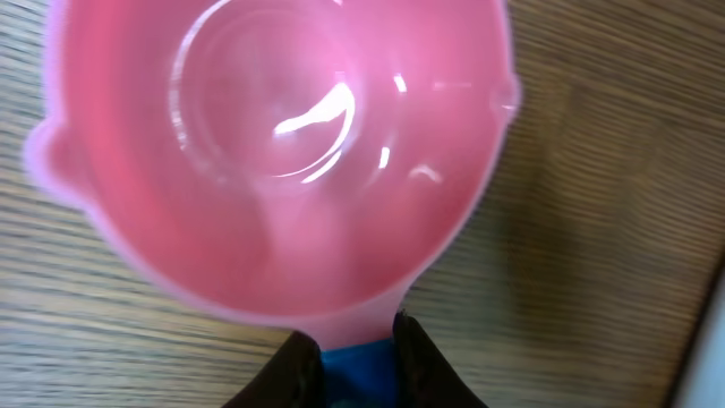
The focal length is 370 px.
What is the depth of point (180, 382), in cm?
9.9
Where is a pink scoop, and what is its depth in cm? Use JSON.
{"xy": [267, 137], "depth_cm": 9.2}
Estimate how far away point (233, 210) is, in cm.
9.5
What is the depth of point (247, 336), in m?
0.100
